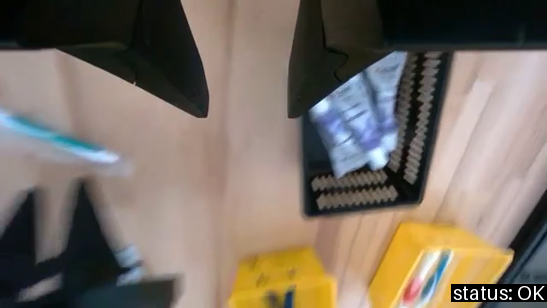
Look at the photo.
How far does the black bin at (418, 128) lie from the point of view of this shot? approx. 236 millimetres
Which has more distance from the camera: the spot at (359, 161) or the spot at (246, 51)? the spot at (359, 161)
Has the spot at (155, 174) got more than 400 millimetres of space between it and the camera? no
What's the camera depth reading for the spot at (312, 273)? approx. 298 millimetres
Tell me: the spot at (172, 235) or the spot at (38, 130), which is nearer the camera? the spot at (38, 130)
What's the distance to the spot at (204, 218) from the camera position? approx. 304 millimetres
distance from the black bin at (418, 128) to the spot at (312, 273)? approx. 182 millimetres
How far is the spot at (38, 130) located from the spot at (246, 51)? approx. 197 millimetres
